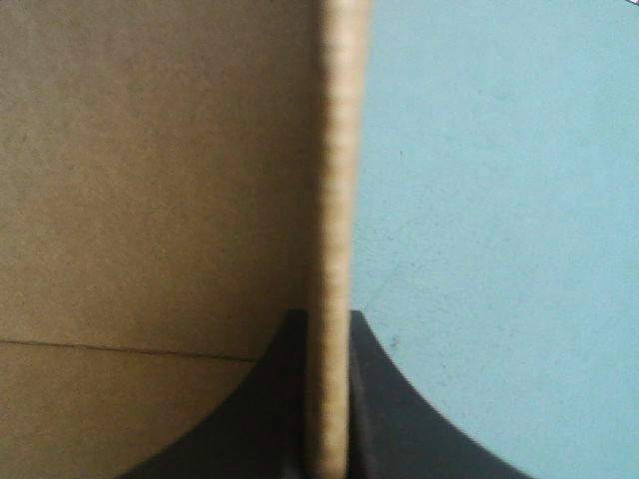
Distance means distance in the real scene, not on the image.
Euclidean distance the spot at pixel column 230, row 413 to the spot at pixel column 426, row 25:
40.1 cm
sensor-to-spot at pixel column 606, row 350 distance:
38.4 cm
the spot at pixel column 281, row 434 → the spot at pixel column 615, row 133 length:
44.5 cm
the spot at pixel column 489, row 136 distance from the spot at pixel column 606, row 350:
18.9 cm
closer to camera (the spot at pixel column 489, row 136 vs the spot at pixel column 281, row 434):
The spot at pixel column 281, row 434
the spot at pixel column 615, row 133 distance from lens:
42.0 cm
